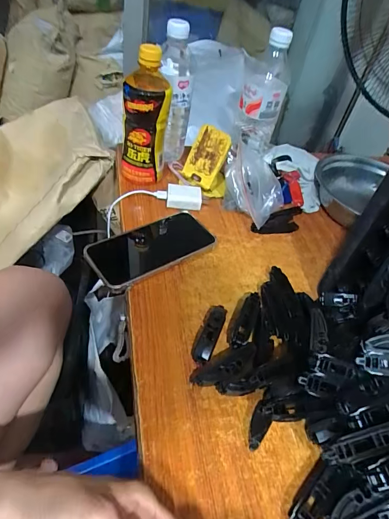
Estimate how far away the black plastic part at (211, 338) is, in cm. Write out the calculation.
Endpoints: (219, 305), (196, 363)
Actual size ≈ 7.0 cm
Apparent size = √((219 - 196)² + (363 - 305)²) = 62 px
Focal length ≈ 350 px
Depth = focal length · actual size / apparent size = 350 · 7.0 / 62 = 39.5 cm
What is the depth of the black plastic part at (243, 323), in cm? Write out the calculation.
Endpoints: (254, 292), (233, 347)
Actual size ≈ 7.0 cm
Apparent size = √((254 - 233)² + (347 - 292)²) = 59 px
Depth = focal length · actual size / apparent size = 350 · 7.0 / 59 = 41.5 cm
